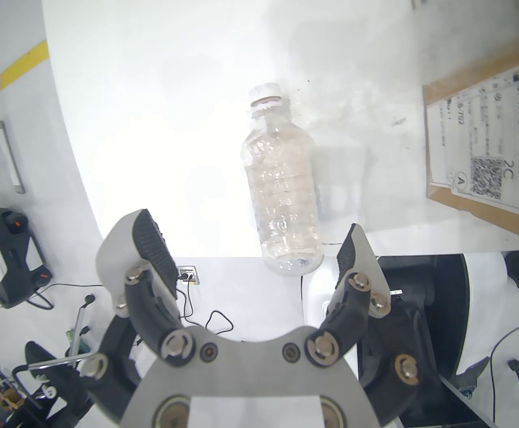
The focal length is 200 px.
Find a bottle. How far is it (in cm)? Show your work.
Pixel: (281, 190)
Endpoints: (270, 82), (289, 275)
Apparent size = √((289 − 270)² + (275 − 82)²) = 194 px
Actual size ≈ 18.1 cm
Depth = focal length × actual size ÷ apparent size = 200 × 18.1 ÷ 194 = 18.7 cm
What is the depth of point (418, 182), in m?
0.195
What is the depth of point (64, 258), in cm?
130.8
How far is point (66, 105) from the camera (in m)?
0.258
